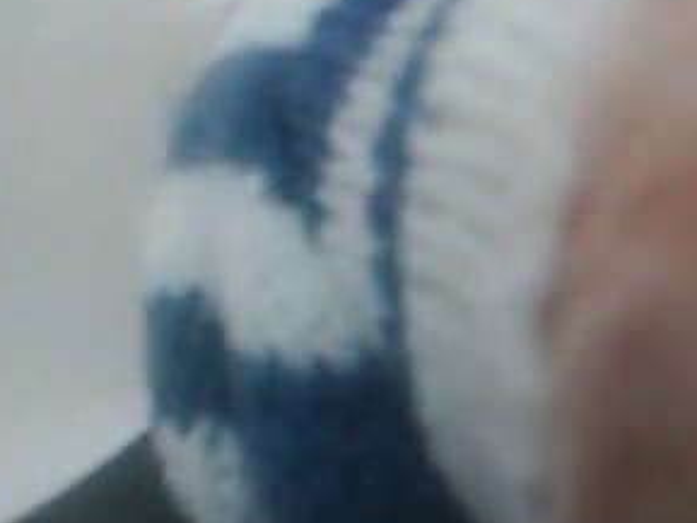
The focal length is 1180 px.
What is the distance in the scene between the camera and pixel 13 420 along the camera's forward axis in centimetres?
28.8

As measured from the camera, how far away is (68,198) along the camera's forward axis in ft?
1.027

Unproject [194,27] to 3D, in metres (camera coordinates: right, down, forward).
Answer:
(-0.047, -0.071, 0.366)

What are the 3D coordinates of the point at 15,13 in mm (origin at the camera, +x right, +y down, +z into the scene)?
(-84, -64, 312)

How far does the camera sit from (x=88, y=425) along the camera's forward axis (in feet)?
0.998

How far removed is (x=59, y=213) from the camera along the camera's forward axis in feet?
1.016

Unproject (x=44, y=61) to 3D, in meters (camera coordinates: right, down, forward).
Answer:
(-0.078, -0.052, 0.317)

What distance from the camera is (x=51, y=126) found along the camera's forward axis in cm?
31.4

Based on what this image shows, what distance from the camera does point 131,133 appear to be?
0.335m

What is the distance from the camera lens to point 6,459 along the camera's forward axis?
11.21 inches

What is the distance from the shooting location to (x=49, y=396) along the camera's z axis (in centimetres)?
29.7

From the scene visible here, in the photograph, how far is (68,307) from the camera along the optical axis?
1.005ft
